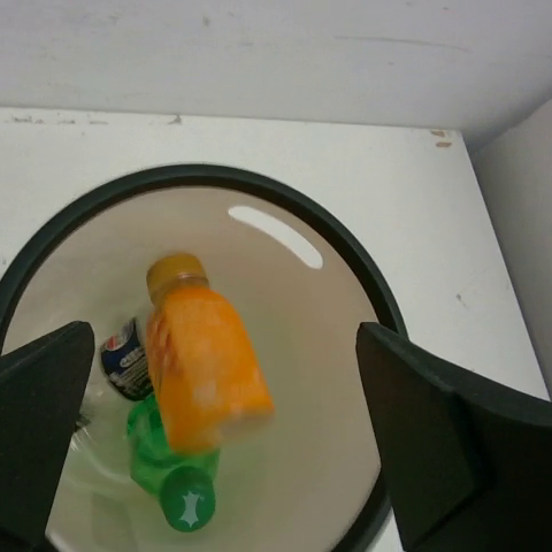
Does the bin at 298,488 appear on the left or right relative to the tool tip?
Right.
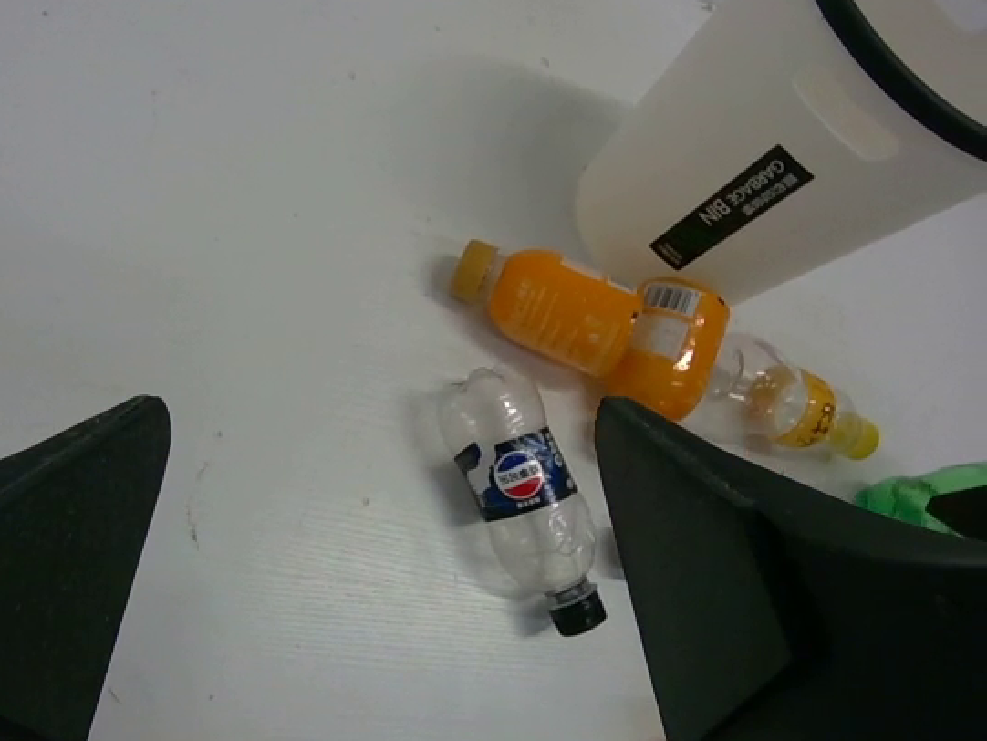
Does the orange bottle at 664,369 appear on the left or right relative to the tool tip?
Right.
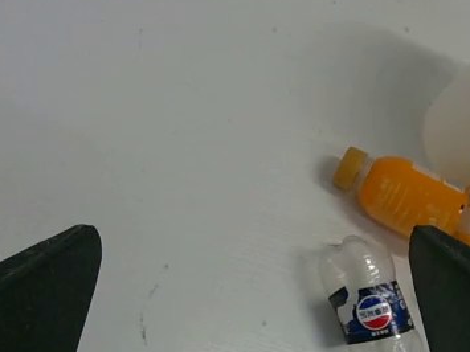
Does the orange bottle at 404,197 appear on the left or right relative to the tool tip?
Right.
